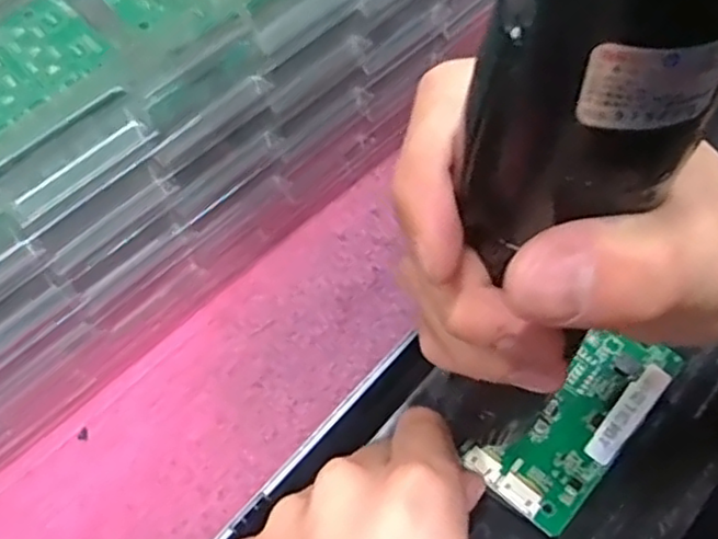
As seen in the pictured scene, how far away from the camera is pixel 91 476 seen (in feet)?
0.977

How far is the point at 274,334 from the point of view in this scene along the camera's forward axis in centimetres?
33.1

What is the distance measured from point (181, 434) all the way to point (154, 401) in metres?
0.019

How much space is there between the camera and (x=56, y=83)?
273 millimetres

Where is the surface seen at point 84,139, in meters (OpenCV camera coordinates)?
(-0.099, -0.047, 0.274)

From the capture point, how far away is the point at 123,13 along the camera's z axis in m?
0.290

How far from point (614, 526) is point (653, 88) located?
22.3cm

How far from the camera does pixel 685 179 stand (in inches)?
6.25

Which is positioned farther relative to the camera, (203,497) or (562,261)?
(203,497)

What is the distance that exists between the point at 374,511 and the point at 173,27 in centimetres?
19.4

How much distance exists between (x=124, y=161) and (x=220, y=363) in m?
0.104

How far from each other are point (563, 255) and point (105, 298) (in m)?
0.209

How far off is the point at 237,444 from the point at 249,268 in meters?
0.081

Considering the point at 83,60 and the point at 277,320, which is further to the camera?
the point at 277,320

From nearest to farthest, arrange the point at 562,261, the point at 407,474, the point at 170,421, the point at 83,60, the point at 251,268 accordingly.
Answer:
1. the point at 562,261
2. the point at 407,474
3. the point at 83,60
4. the point at 170,421
5. the point at 251,268

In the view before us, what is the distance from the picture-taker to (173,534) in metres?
0.288

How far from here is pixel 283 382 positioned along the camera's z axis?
1.048ft

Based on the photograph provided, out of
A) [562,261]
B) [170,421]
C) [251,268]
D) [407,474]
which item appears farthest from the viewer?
[251,268]

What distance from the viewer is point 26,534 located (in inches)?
11.27

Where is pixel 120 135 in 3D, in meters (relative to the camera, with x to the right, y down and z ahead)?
(-0.079, -0.044, 0.250)

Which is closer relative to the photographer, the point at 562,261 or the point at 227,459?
the point at 562,261

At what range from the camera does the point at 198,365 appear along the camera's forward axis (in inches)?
12.61

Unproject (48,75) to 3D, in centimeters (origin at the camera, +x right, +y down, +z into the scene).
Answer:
(-11.2, -7.0, 27.3)
